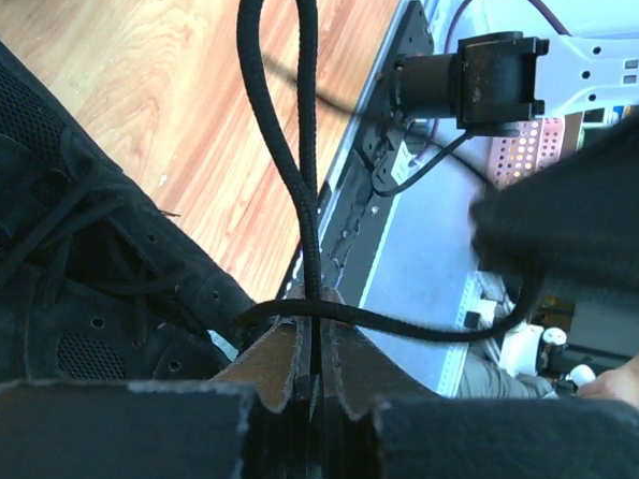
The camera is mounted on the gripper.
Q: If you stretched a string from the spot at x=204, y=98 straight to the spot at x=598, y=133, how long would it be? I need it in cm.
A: About 23.3 centimeters.
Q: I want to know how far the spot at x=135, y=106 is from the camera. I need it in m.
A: Estimated at 0.245 meters.
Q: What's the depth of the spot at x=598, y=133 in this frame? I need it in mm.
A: I'd say 99 millimeters.
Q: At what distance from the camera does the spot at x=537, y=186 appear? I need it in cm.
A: It's roughly 10.0 centimeters from the lens.
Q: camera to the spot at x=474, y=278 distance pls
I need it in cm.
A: I'd say 84.2 centimeters.
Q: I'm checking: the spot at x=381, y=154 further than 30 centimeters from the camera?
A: yes
